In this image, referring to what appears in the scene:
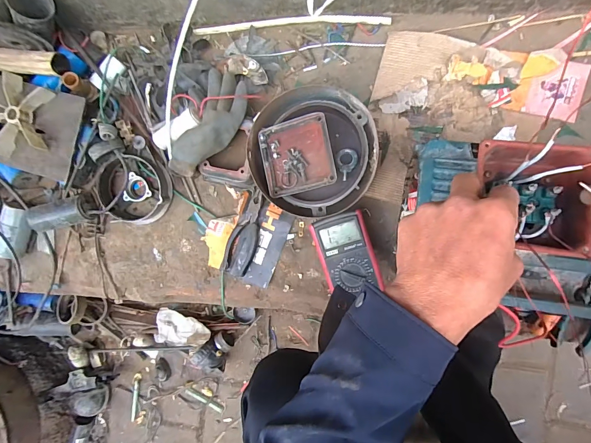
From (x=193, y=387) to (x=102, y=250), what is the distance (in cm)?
40.3

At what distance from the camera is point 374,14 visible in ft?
1.823

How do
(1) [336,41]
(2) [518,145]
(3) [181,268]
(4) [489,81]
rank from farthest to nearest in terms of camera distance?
(3) [181,268] → (1) [336,41] → (4) [489,81] → (2) [518,145]

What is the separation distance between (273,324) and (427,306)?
1.933 ft

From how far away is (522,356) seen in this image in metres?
0.678

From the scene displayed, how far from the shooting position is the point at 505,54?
0.521 metres

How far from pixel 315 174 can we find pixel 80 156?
1.359 ft

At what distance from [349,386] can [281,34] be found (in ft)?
1.933

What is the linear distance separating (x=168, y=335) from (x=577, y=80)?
37.16 inches

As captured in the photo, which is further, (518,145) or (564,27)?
(564,27)

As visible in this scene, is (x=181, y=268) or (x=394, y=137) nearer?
(x=394, y=137)

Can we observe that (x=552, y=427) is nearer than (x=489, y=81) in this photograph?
No

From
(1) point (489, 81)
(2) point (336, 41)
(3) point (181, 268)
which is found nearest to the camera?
(1) point (489, 81)

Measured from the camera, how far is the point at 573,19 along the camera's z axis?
0.518m

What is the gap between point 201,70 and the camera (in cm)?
60.6

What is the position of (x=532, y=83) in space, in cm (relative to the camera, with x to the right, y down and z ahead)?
(37.7, -22.0, 51.6)

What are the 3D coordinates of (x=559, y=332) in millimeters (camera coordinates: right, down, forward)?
(413, 173, 490)

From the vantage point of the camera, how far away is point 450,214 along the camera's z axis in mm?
239

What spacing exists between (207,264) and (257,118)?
297 millimetres

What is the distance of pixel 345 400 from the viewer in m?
0.224

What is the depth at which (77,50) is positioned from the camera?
611 millimetres

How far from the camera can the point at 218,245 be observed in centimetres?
61.1

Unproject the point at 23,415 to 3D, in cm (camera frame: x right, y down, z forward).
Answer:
(-64.7, 46.3, 76.7)
